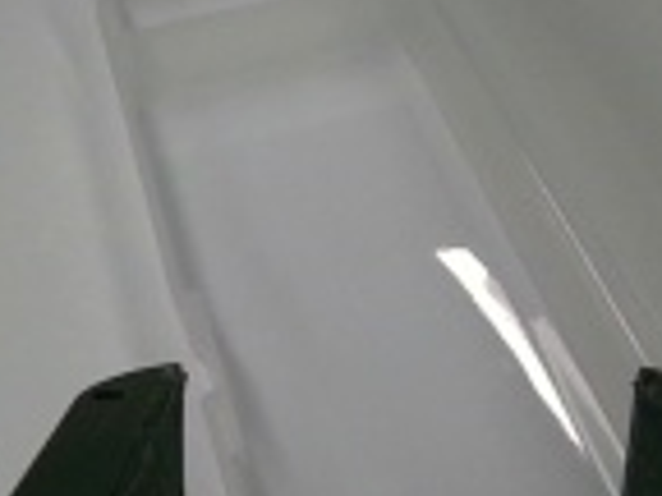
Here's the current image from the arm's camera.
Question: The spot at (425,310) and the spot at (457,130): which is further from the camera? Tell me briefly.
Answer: The spot at (457,130).

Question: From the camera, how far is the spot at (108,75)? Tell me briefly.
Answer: Roughly 24.4 cm.

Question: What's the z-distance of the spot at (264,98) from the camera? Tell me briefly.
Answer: Looks like 23.6 cm.

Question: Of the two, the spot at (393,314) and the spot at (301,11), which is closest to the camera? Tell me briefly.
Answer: The spot at (393,314), by the look of it.

